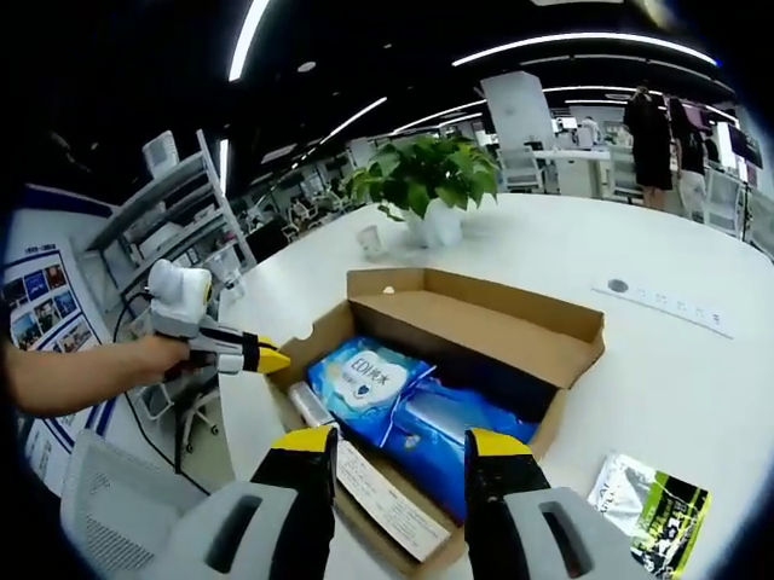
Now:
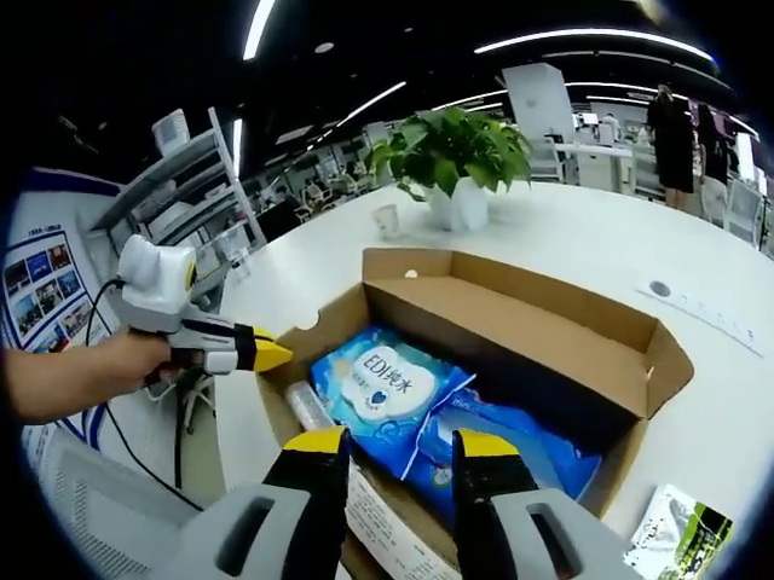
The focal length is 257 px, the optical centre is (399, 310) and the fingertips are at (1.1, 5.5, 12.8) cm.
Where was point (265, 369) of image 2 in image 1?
[269, 371]
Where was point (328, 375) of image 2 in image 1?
[322, 376]
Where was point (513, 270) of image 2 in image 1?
[477, 281]
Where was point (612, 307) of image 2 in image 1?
[562, 307]
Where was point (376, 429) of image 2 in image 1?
[362, 414]
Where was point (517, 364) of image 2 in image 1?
[465, 354]
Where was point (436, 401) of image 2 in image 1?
[405, 386]
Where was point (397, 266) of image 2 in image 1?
[376, 284]
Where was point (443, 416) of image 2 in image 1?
[411, 397]
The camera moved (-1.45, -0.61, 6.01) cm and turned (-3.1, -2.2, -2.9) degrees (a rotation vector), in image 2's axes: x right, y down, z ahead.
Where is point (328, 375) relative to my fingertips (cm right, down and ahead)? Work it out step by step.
Same point in image 1: (322, 376)
Lens distortion: too large to triangulate
Depth by eye: about 26.9 cm
Right of the camera: about -7.8 cm
Down from the camera: about 7.1 cm
From the fingertips = (right, down, depth) - fingertips = (-7.8, 7.1, 26.9) - (1.1, 5.5, 12.8) = (-8.9, 1.6, 14.1) cm
Between the fingers? no
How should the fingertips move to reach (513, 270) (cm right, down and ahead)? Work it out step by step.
Same point in image 1: (477, 281)
Lens distortion: too large to triangulate
Depth by eye: about 29.5 cm
Right of the camera: about 14.2 cm
Down from the camera: about -5.1 cm
From the fingertips = (right, down, depth) - fingertips = (14.2, -5.1, 29.5) - (1.1, 5.5, 12.8) = (13.1, -10.6, 16.7) cm
Between the fingers? no
